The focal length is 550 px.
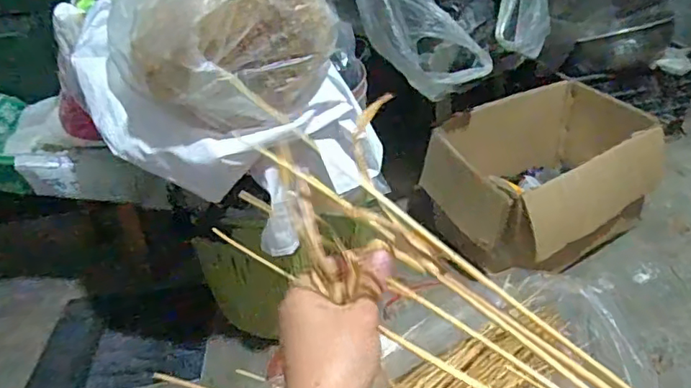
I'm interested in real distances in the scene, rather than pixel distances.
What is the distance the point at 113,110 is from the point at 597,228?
91.0 cm

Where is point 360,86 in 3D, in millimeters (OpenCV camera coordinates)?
(30, -184, 927)

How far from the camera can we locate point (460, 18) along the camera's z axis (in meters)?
1.146

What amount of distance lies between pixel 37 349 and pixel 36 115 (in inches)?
21.18

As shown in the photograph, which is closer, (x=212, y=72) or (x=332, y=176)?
(x=212, y=72)

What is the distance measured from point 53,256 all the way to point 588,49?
55.76 inches

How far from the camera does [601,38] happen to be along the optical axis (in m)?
1.422

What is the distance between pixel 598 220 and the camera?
109.0 cm

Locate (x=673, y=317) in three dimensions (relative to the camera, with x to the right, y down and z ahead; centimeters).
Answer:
(67.4, 25.5, 105.6)

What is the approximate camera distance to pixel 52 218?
124.5 cm

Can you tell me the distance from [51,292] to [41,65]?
1.794 ft

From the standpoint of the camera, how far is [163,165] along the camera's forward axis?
0.739 m

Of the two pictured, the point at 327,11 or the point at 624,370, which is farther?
the point at 624,370

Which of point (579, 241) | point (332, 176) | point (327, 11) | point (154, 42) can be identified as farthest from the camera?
point (579, 241)

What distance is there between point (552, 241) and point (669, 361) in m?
0.310

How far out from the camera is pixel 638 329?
1.020 meters

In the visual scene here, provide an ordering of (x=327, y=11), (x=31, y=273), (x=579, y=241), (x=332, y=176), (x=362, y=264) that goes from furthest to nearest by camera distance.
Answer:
(x=31, y=273), (x=579, y=241), (x=332, y=176), (x=327, y=11), (x=362, y=264)

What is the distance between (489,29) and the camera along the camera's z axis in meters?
1.150

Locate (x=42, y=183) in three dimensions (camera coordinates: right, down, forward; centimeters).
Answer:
(-53.3, -2.1, 105.6)

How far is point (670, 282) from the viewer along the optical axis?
1135mm

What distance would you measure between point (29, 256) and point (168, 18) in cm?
86.3

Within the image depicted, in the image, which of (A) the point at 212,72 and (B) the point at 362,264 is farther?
(A) the point at 212,72

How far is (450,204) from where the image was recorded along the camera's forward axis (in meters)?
1.129
